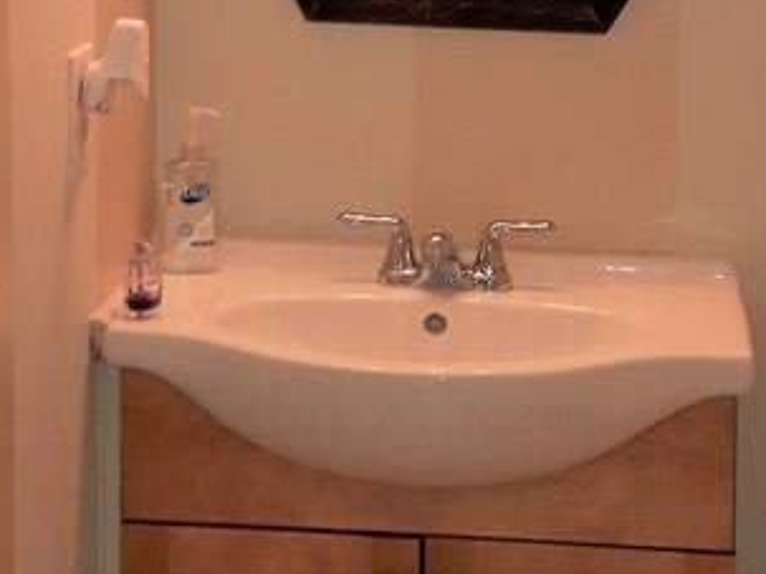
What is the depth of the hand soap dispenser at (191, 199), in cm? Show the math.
Endpoints: (192, 108), (191, 271)
Physical size ≈ 17.4 cm
Size in pixels = sqrt((192 - 191)^2 + (271 - 108)^2) = 163 px
Focal length ≈ 2090 px
Distance = focal length * physical size / size in pixels = 2090 * 17.4 / 163 = 223.1 cm
